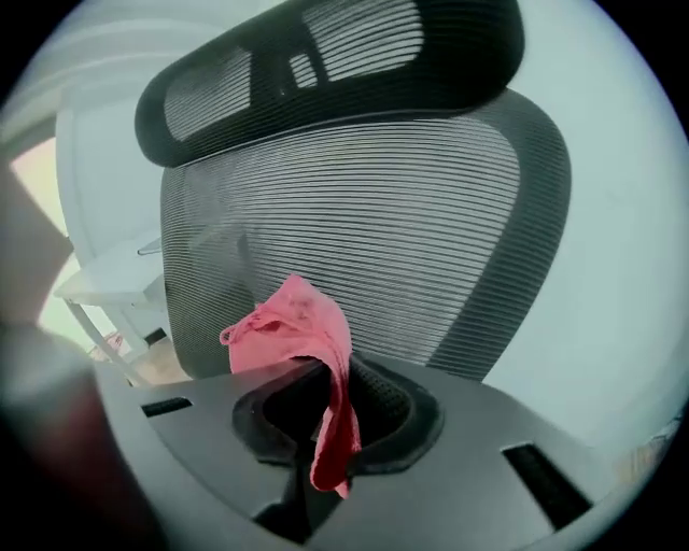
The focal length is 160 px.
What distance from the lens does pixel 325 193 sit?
0.117 m

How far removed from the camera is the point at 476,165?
3.17 inches

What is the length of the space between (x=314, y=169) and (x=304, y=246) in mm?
63

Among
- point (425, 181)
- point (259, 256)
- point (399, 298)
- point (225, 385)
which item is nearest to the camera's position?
point (225, 385)

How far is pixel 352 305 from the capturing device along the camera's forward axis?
0.445ft

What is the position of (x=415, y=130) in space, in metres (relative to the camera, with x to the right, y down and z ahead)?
(0.048, -0.099, 0.086)

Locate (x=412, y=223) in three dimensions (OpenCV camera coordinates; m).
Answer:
(0.047, -0.035, 0.106)

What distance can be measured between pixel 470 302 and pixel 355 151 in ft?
0.465

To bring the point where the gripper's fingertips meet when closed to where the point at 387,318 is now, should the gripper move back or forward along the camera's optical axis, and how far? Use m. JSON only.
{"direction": "forward", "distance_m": 0.024}

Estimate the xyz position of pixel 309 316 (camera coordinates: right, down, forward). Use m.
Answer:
(-0.026, 0.032, 0.114)

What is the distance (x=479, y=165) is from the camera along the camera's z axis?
3.14 inches

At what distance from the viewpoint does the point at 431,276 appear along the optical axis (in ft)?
0.370

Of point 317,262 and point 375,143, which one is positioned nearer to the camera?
point 375,143

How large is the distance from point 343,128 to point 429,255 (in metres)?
0.114

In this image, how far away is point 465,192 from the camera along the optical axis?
89mm

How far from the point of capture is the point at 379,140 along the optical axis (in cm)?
9.3

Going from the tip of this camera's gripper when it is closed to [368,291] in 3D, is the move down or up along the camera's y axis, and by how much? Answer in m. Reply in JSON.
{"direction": "up", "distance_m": 0.039}

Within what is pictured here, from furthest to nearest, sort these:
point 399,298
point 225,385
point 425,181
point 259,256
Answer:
point 259,256
point 399,298
point 425,181
point 225,385

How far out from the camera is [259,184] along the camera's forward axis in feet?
0.423

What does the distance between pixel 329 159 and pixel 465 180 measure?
0.098 metres

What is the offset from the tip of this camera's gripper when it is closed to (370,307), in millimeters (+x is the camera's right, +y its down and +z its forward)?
(29, -25, 26)

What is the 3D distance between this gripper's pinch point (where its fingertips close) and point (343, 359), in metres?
0.010

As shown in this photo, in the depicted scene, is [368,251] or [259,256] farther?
[259,256]

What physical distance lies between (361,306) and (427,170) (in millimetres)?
114

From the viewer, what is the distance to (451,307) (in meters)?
0.113

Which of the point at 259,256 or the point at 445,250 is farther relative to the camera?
the point at 259,256

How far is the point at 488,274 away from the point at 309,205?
147mm
